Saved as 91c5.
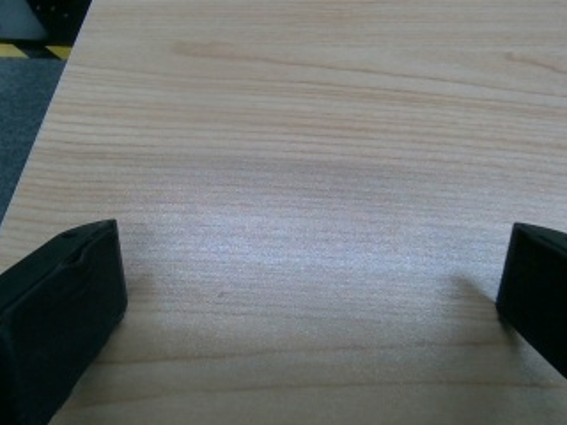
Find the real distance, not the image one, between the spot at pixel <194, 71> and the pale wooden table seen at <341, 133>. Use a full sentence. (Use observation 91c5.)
A straight line from the spot at pixel <194, 71> to the pale wooden table seen at <341, 133> would be 2.1 in long.
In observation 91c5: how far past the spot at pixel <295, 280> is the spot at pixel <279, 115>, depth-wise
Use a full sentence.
Seen from the camera, the spot at pixel <279, 115> lies further off than the spot at pixel <295, 280> by about 0.9 in.
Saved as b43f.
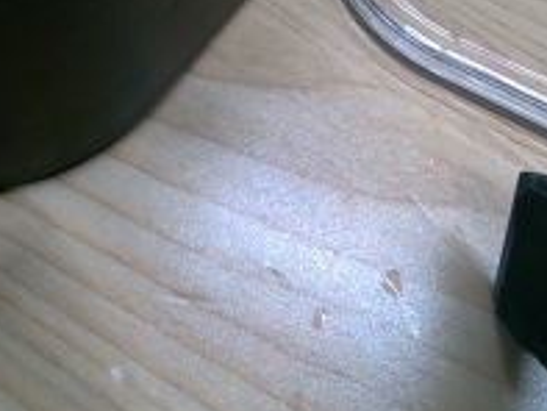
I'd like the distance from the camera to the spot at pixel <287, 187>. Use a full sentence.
Looking through the camera, the spot at pixel <287, 187> is about 4.3 in away.
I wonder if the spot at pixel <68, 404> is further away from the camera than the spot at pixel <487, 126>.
no
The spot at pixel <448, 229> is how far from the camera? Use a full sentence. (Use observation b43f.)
Along the camera's viewing axis, the spot at pixel <448, 229> is 4.3 in out.
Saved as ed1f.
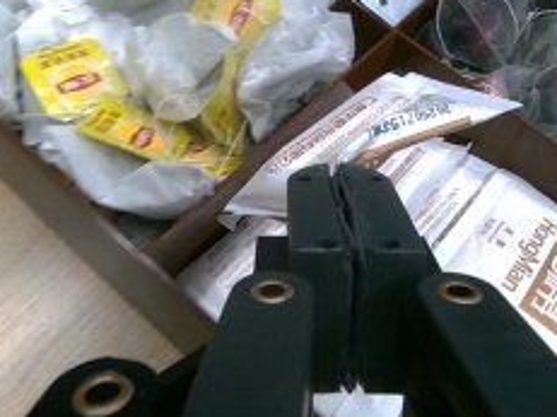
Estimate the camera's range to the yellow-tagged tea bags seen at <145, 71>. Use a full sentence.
The camera sees the yellow-tagged tea bags seen at <145, 71> at a depth of 6.3 in.
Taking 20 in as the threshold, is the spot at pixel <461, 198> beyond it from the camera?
no
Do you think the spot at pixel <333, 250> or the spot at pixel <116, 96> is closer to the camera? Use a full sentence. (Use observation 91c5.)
Of the spot at pixel <333, 250> and the spot at pixel <116, 96>, nearest the camera position is the spot at pixel <333, 250>.
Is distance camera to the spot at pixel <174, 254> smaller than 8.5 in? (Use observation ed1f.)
yes
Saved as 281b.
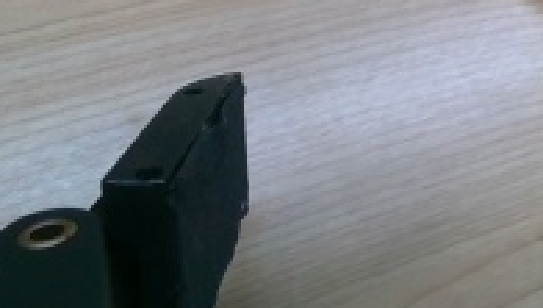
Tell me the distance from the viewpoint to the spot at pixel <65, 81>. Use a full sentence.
The spot at pixel <65, 81> appears at a camera distance of 5.2 in.
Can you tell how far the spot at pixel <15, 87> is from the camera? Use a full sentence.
Looking through the camera, the spot at pixel <15, 87> is about 5.2 in away.
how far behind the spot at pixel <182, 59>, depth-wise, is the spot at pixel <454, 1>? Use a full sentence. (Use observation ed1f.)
How much farther the spot at pixel <454, 1> is than the spot at pixel <182, 59> from the camera: 1.3 in.
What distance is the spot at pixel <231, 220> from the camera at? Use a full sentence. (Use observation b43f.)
The estimated depth of the spot at pixel <231, 220> from the camera is 4.1 in.
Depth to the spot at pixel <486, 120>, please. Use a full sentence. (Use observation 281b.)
Seen from the camera, the spot at pixel <486, 120> lies at a depth of 5.2 in.
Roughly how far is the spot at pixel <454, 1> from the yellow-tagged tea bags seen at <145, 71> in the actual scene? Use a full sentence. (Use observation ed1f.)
The straight-line distance between the spot at pixel <454, 1> and the yellow-tagged tea bags seen at <145, 71> is 4.8 in.
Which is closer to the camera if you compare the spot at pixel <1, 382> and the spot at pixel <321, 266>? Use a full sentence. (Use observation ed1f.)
Between the spot at pixel <321, 266> and the spot at pixel <1, 382>, the nearer to the camera turns out to be the spot at pixel <321, 266>.
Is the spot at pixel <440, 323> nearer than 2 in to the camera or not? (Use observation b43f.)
no
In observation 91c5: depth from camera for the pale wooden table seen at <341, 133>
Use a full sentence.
Relative to the camera, the pale wooden table seen at <341, 133> sits at a depth of 4.7 in.
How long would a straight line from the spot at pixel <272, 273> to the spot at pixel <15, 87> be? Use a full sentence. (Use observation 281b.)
Between the spot at pixel <272, 273> and the spot at pixel <15, 87>, the distance is 2.6 in.
